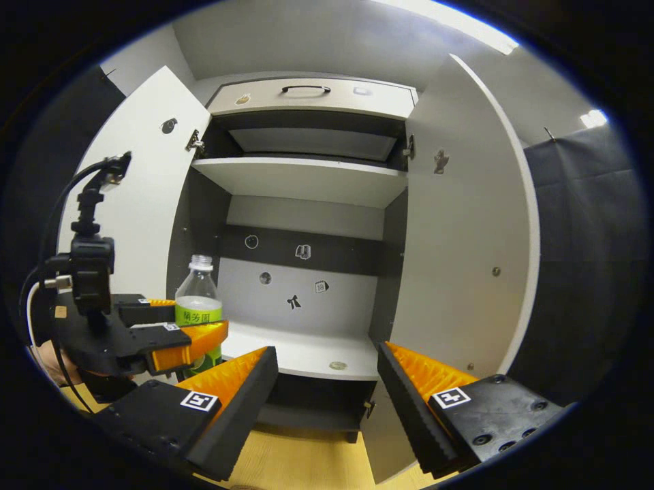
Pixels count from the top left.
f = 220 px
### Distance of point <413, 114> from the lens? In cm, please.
~33.1 centimeters.

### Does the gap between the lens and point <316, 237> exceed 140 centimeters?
Nope.

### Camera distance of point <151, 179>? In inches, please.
~10.7 inches.

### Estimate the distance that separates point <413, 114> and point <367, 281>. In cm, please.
~50.1 centimeters.

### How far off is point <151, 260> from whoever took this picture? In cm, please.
~30.7 centimeters.

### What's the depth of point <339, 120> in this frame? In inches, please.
~16.3 inches.

